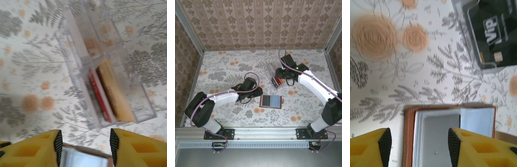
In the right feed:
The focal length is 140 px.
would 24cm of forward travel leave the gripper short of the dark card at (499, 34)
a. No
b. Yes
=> a
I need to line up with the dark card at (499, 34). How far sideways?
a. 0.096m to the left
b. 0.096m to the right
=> b
